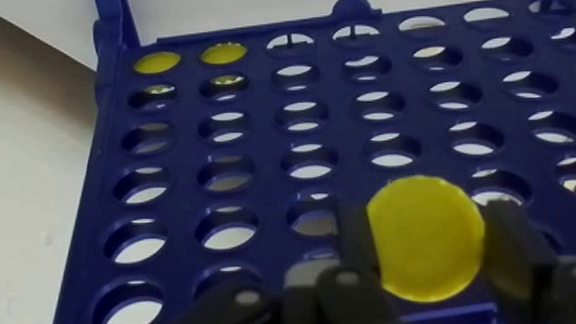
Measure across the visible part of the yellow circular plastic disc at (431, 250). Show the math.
Real size ≈ 2.9 cm
Edges: (416, 176), (442, 298)
Size in the image = √((442 - 416)² + (298 - 176)²) = 125 px
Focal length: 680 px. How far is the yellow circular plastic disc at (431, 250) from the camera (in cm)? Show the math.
Depth = focal length · real size / size in the image = 680 · 2.9 / 125 = 15.8 cm
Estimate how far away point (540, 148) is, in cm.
26.2
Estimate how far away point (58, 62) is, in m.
0.441
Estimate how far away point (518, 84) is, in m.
0.303
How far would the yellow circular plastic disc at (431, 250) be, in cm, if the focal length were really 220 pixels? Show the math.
Depth = focal length · real size / size in the image = 220 · 2.9 / 125 = 5.1 cm
